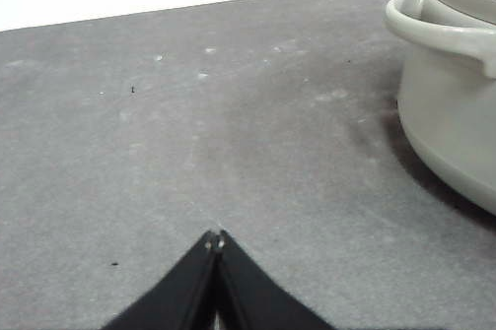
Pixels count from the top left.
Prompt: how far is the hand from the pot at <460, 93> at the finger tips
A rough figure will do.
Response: 7 in

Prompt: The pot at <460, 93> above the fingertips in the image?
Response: yes

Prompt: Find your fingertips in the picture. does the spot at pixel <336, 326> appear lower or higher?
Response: lower

